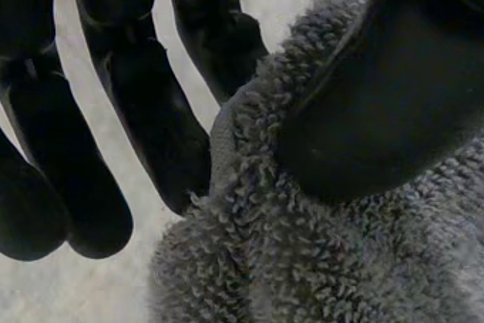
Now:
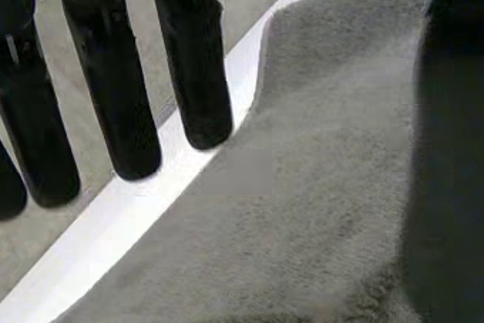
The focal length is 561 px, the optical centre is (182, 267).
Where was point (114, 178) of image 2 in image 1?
hidden
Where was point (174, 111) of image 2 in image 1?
hidden
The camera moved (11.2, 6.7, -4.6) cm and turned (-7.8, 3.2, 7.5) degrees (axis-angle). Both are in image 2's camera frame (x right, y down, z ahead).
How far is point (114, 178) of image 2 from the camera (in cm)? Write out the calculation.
Match in image 1: hidden, so can't triangulate
Estimated depth ≈ 74.9 cm
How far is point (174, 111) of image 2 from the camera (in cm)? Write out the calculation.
Match in image 1: hidden, so can't triangulate
Estimated depth ≈ 77.7 cm
